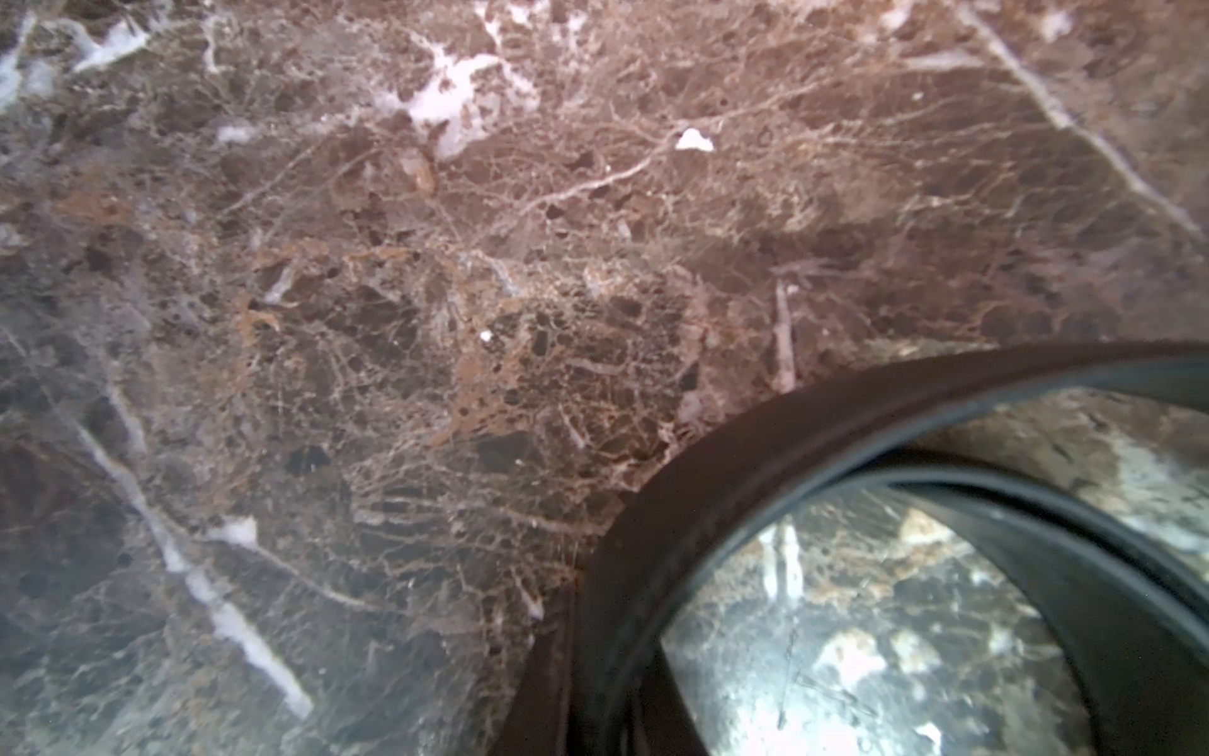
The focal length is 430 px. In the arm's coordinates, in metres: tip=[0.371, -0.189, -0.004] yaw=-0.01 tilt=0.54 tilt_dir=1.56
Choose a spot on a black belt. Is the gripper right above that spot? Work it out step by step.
Black belt: pixel (606, 683)
Going straight down, the gripper lands at: (596, 609)
Offset right in the picture ≈ 0.002 m
Offset up in the picture ≈ 0.000 m
Picture right, in the arm's axes = (cos(yaw), sin(yaw)) = (cos(-0.01), sin(-0.01)) = (1.000, -0.010)
Picture up, in the arm's axes = (-sin(yaw), cos(yaw)) = (0.010, 1.000)
Move = offset right × picture right + offset up × picture up = 0.002 × (1.000, -0.010) + 0.000 × (0.010, 1.000) = (0.002, 0.000) m
New position = tip + move = (0.371, -0.189) + (0.002, 0.000) = (0.373, -0.189) m
Length of the move = √(0.002² + 0.000²) = 0.002 m
Lined up (within 0.02 m)? 0.002 < 0.02, so yes
